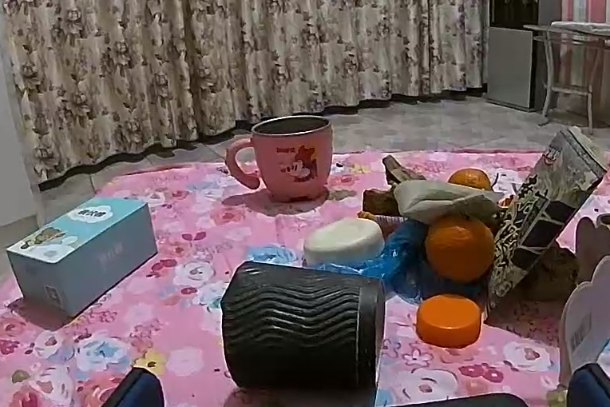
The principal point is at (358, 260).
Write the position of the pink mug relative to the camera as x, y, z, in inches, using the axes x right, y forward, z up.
(-2.6, 17.8, 2.8)
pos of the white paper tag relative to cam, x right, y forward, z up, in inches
(4.8, 9.5, -1.7)
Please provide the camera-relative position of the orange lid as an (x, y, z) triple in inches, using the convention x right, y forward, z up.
(2.0, 11.1, -2.0)
